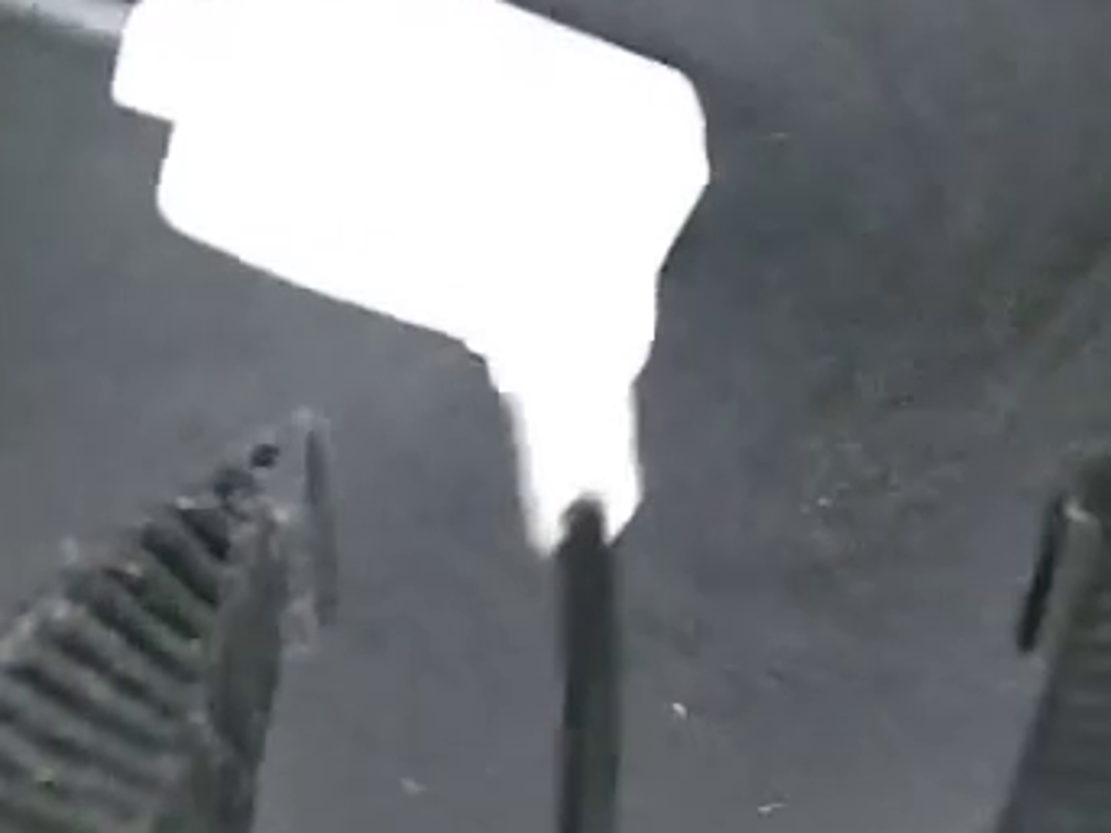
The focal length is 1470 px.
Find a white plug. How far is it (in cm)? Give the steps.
Position in the image: (419, 160)
Edges: (346, 303), (584, 34)
Apparent span = √((584 − 346)² + (303 − 34)²) = 359 px
Real span ≈ 4.0 cm
Depth = focal length × real span / apparent span = 1470 × 4.0 / 359 = 16.4 cm
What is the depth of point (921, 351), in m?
0.172
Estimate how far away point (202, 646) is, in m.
0.100
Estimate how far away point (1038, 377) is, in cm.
17.3
